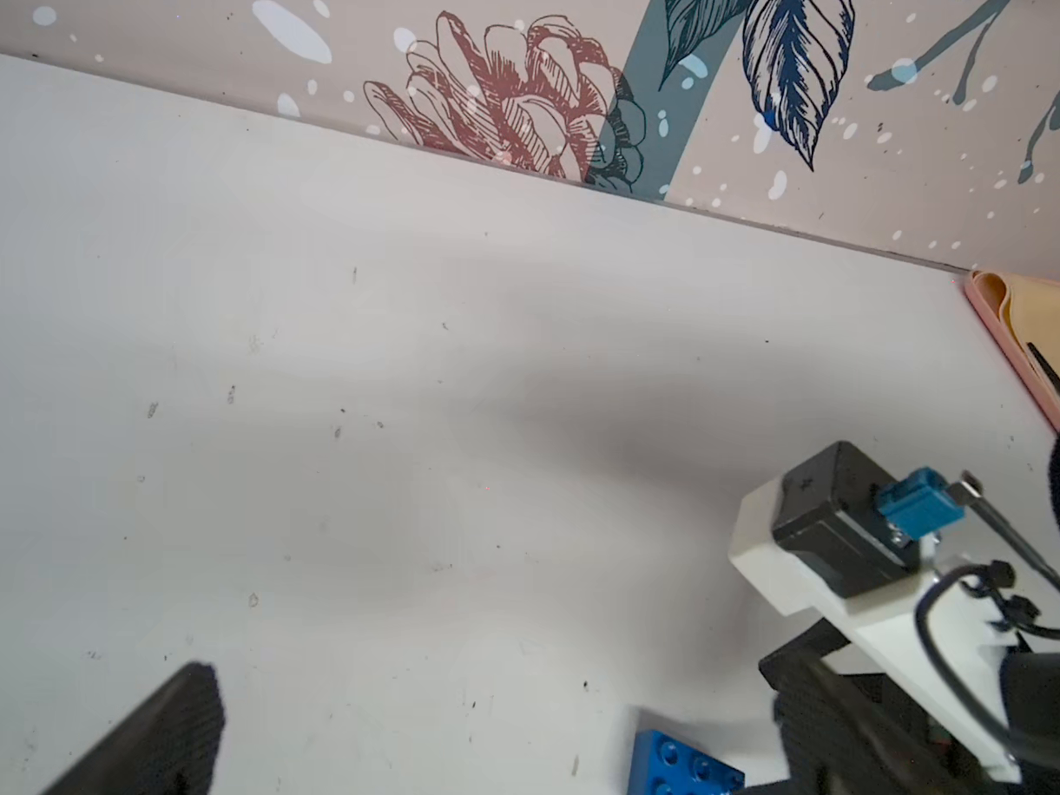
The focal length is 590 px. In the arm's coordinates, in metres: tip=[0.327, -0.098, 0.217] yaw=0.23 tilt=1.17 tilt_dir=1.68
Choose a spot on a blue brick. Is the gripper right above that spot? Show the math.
Blue brick: at (677, 779)
Where the gripper would land: (364, 790)
Offset right in the picture ≈ 0.137 m
Offset up in the picture ≈ 0.005 m
Picture right, in the arm's axes = (cos(yaw), sin(yaw)) = (cos(0.23), sin(0.23)) = (0.974, 0.228)
Picture up, in the arm's axes = (-sin(yaw), cos(yaw)) = (-0.228, 0.974)
Move = offset right × picture right + offset up × picture up = 0.137 × (0.974, 0.228) + 0.005 × (-0.228, 0.974) = (0.132, 0.036) m
Goal = tip + move = (0.327, -0.098) + (0.132, 0.036) = (0.459, -0.062) m
Distance to move = √(0.132² + 0.036²) = 0.137 m
Lined up (within 0.02 m)? 0.137 ≥ 0.02, so no
